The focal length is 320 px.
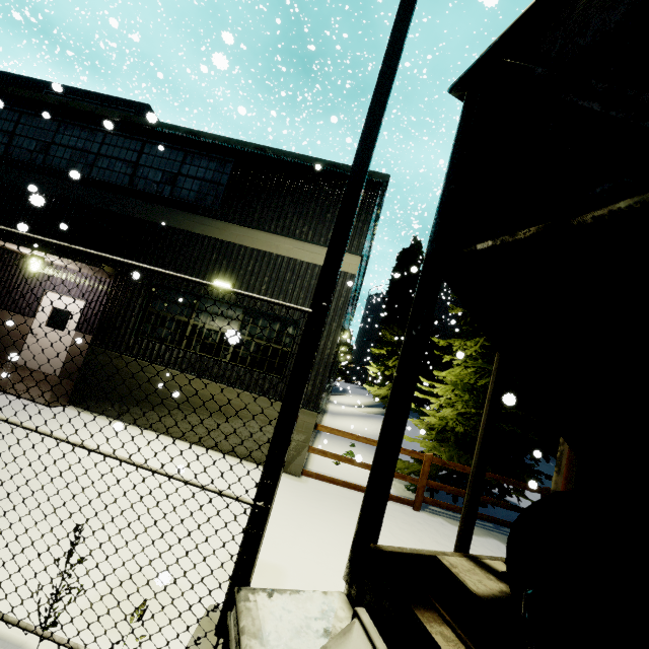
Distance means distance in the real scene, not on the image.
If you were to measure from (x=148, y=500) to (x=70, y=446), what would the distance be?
2.23 meters

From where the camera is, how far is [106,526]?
4008 mm

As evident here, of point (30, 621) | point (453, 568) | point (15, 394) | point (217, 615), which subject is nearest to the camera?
point (453, 568)

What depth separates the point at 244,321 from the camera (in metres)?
8.21

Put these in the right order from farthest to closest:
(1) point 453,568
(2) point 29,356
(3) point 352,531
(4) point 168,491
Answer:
1. (2) point 29,356
2. (3) point 352,531
3. (4) point 168,491
4. (1) point 453,568

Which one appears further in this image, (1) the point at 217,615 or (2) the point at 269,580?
(2) the point at 269,580

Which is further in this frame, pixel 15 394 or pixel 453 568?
pixel 15 394

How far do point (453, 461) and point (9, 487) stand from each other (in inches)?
327

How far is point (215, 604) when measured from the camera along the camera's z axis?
3195mm

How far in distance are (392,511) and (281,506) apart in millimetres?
2734

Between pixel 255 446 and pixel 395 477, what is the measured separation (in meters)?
3.42

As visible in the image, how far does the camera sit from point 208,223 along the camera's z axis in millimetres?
8477

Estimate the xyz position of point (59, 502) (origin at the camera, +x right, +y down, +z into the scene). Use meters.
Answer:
(-3.45, 2.32, 4.22)

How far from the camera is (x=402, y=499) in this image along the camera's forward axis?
25.1 ft

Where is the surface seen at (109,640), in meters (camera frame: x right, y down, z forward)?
(-1.77, 2.59, 2.66)

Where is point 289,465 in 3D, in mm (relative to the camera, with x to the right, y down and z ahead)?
(-812, 3285, 7535)

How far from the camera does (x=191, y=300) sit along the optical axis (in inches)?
329

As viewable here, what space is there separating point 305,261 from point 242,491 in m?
5.29

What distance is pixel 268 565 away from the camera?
13.6ft

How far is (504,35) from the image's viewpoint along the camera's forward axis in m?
1.61

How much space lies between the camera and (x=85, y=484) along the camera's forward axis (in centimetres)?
480

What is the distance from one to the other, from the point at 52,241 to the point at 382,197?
8262mm

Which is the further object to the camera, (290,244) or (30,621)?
(290,244)
